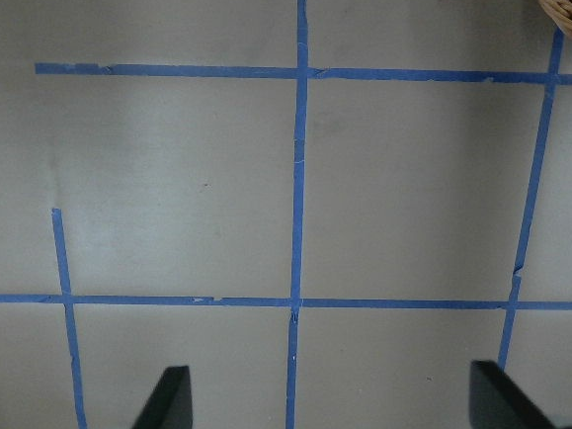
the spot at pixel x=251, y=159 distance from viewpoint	45 centimetres
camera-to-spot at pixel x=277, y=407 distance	54 centimetres
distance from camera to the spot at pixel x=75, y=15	41 centimetres
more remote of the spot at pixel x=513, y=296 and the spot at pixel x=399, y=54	the spot at pixel x=513, y=296
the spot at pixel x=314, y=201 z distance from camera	46 centimetres
